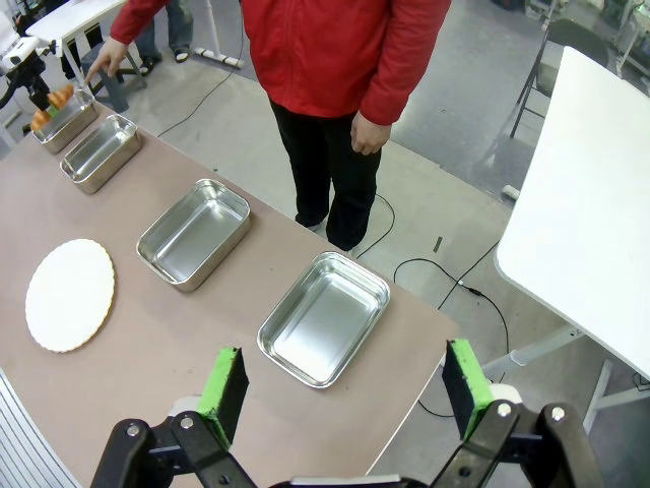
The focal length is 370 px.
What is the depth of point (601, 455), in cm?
111.1
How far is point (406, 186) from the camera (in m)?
1.79
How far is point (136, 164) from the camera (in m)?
0.71
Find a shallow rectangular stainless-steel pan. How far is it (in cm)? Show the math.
Pixel: (323, 319)
Opposite edges: (286, 369), (361, 267)
Size in the image = sqrt((361 - 286)^2 + (369 - 267)^2) = 127 px
Actual size ≈ 18.9 cm
Distance = focal length * actual size / size in the image = 370 * 18.9 / 127 = 55.1 cm
